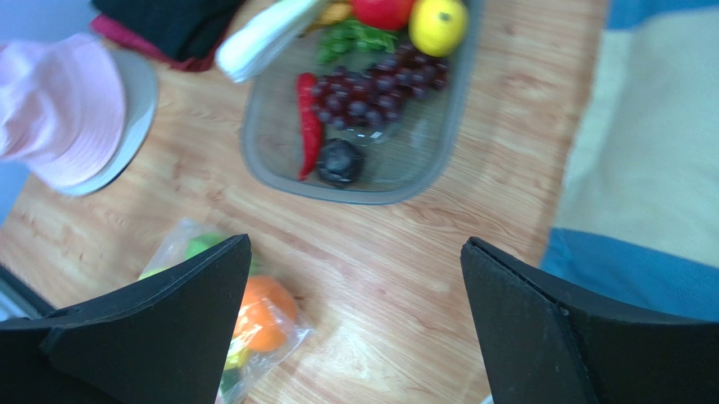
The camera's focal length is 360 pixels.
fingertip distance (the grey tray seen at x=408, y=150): 32 cm
